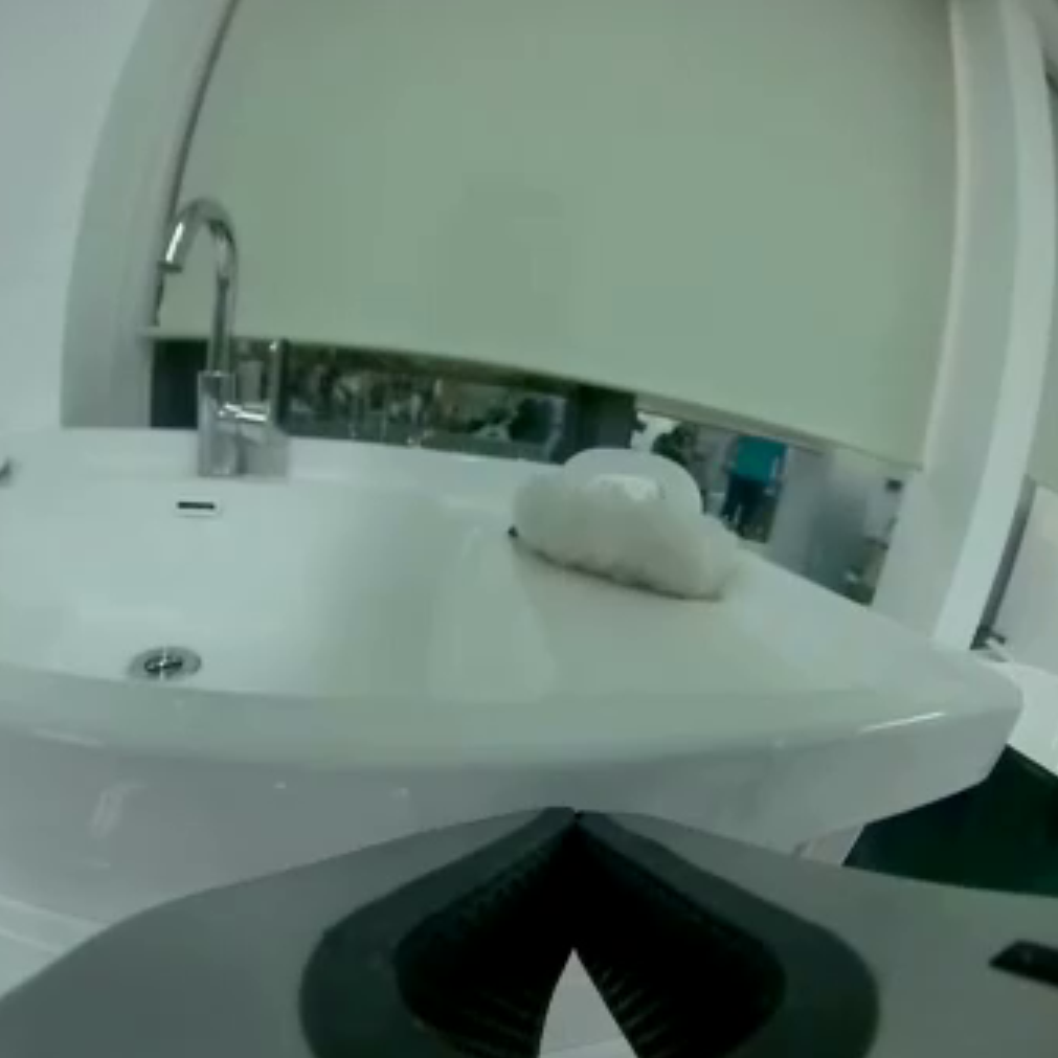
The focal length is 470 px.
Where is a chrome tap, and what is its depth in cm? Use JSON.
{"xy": [218, 372], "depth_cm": 38.9}
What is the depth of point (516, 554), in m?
0.365
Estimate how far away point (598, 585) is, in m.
0.326
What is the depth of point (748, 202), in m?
0.672
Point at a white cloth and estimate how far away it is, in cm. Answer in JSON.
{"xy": [626, 522], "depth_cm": 32.0}
